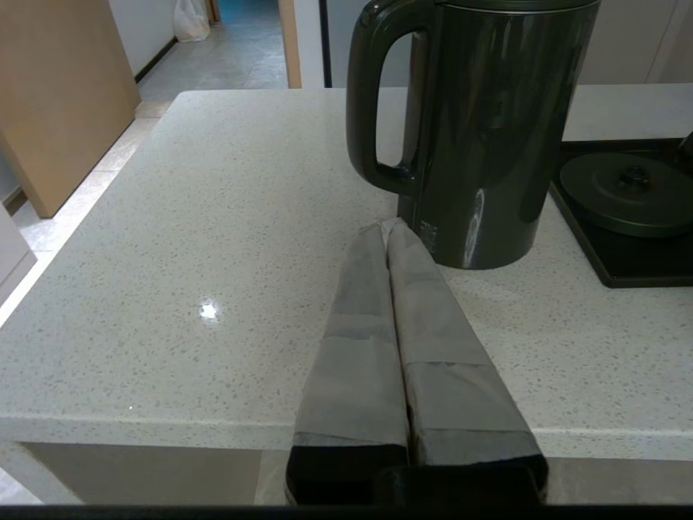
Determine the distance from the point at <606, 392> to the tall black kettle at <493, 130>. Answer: Around 0.214 m
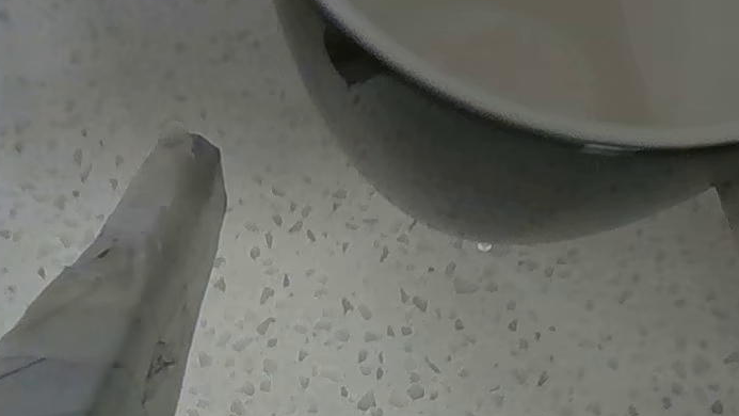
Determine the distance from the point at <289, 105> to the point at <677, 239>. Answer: Around 0.102 m
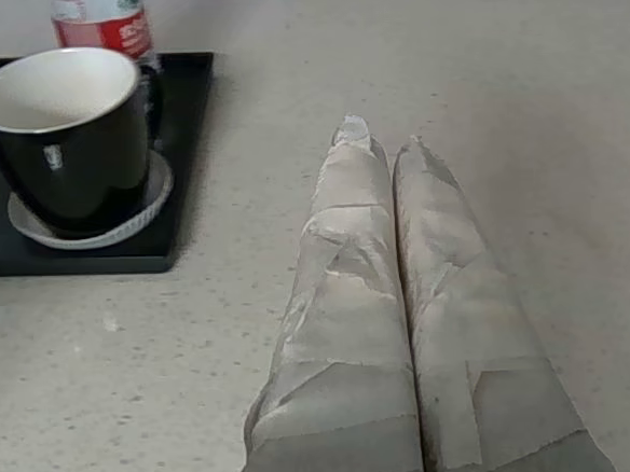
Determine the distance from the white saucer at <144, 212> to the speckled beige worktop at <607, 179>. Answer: Around 0.309 m
